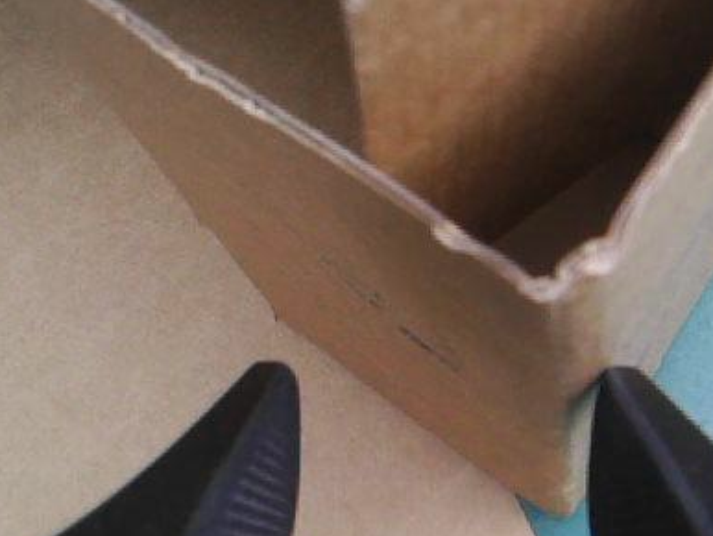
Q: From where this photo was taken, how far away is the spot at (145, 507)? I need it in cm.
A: 8.7 centimeters
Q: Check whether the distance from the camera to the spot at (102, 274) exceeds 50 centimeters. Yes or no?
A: No
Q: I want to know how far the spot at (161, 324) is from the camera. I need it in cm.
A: 29.2 centimeters
